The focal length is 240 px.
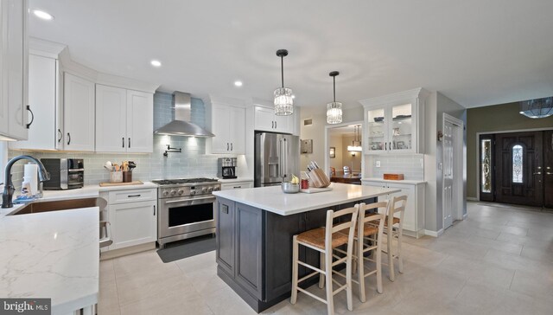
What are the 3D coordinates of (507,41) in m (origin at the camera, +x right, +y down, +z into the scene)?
(2.29, -1.14, 2.38)

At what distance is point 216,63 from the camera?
290cm

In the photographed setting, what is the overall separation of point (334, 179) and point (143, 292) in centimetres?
513

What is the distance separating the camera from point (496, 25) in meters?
2.09

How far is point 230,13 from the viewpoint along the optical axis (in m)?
1.93

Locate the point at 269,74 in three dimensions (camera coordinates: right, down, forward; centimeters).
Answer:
(-10, -112, 326)

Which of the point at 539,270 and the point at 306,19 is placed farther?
the point at 539,270

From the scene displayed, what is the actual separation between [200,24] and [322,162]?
457cm

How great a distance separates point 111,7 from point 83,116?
6.03ft

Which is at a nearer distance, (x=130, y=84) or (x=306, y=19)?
(x=306, y=19)

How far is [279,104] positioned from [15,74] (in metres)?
1.91

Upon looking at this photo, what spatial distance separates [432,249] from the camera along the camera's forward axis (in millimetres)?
3449

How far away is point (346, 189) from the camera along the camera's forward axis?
113 inches

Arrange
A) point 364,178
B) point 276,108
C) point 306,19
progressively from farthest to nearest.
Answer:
point 364,178
point 276,108
point 306,19

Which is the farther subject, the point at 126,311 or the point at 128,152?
the point at 128,152

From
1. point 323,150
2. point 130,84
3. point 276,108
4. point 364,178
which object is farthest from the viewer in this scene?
point 323,150

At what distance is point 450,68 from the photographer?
120 inches

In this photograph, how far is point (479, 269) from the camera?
2826 millimetres

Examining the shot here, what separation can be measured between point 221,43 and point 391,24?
1.59 metres

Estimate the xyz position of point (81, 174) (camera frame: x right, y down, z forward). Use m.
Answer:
(-2.52, 0.22, 3.11)

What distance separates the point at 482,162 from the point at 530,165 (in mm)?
970

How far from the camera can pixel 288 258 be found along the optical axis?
7.22 feet

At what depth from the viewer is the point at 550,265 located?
9.62 feet
